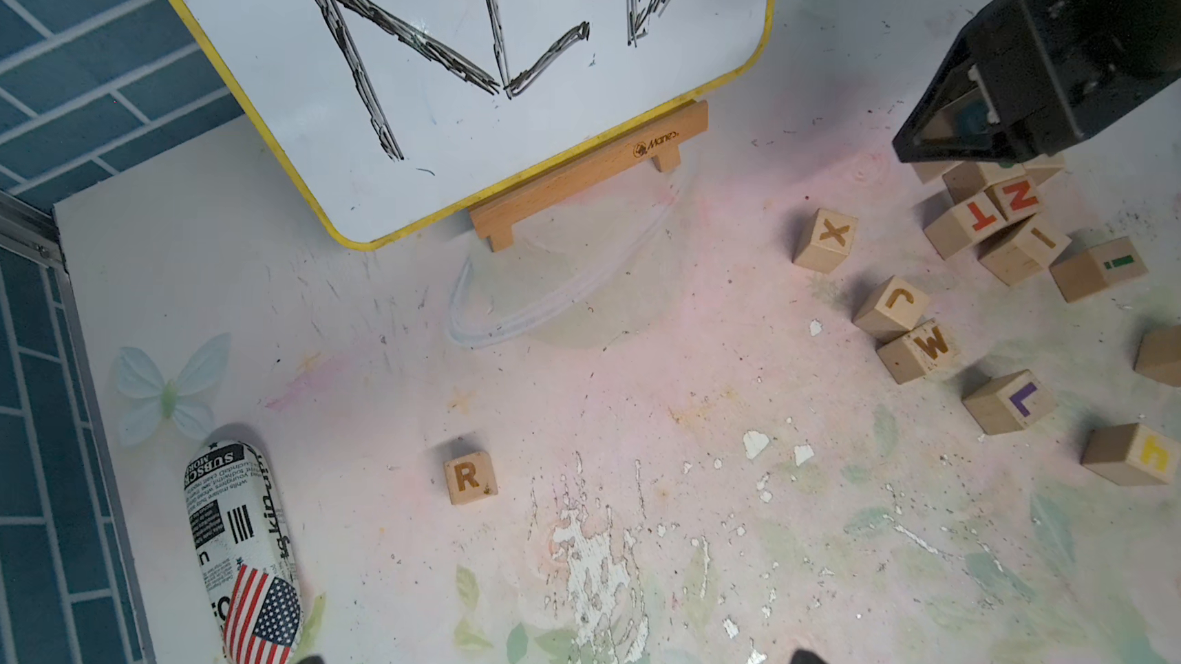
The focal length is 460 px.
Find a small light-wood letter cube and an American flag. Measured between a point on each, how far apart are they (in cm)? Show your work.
Small light-wood letter cube: pixel (895, 305), depth ≈ 33.1 cm
American flag: pixel (261, 627), depth ≈ 32.0 cm
Gap across the image ≈ 49.3 cm
Depth gap = 33.1 - 32.0 = 1.1 cm
Total distance = sqrt(gap across the image^2 + depth gap^2) = sqrt(49.3^2 + 1.1^2) = 49.3 cm
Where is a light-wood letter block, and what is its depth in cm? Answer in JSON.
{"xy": [472, 483], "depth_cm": 32.9}
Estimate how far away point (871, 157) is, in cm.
38.3
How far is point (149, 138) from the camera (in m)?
0.441
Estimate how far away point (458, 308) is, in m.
0.384
